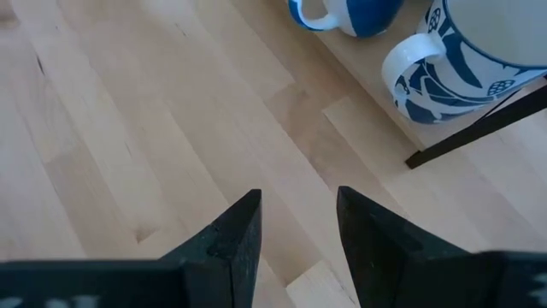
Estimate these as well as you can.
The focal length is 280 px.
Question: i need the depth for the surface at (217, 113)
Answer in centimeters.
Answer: 31

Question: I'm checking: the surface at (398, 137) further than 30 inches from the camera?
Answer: No

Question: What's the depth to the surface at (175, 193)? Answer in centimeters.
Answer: 29

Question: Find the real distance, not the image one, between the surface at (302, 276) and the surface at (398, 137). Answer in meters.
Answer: 0.18

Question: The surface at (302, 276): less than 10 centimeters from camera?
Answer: No

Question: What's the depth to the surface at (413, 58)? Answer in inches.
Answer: 7

